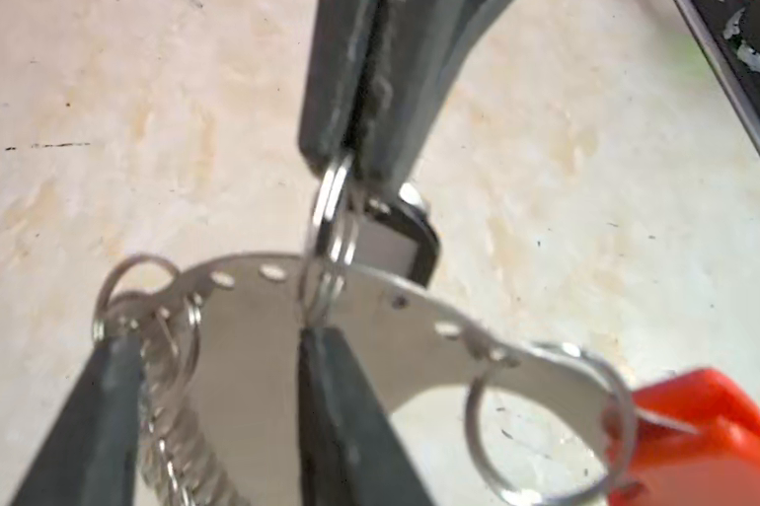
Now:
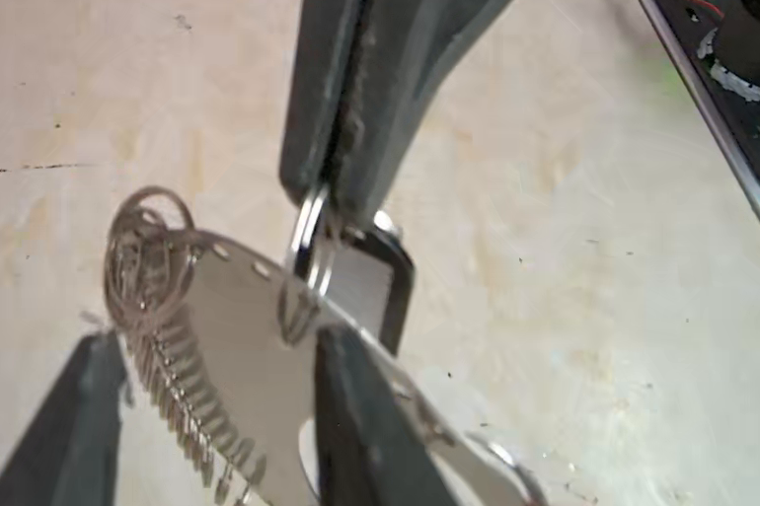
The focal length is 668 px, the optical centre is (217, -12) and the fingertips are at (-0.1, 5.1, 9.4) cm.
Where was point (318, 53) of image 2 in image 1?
[341, 11]
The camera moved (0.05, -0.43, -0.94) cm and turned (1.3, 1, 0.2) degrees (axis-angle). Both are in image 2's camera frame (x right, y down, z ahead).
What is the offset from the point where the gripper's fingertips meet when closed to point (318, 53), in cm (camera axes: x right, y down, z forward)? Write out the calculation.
Same point in image 1: (341, 11)
Lens distortion: small, but non-square pixels can throw off triangulation
Depth by eye ~ 9.7 cm
Right of the camera = (x - centre x) * depth / focal length = (318 - 217) * 9.7 / 668 = 1.5 cm
Down from the camera = (y - centre y) * depth / focal length = (53 - (-12)) * 9.7 / 668 = 0.9 cm
From the fingertips = (right, down, depth) - fingertips = (1.5, 0.9, 9.7) - (-0.1, 5.1, 9.4) = (1.6, -4.2, 0.3) cm
Between the fingers? no
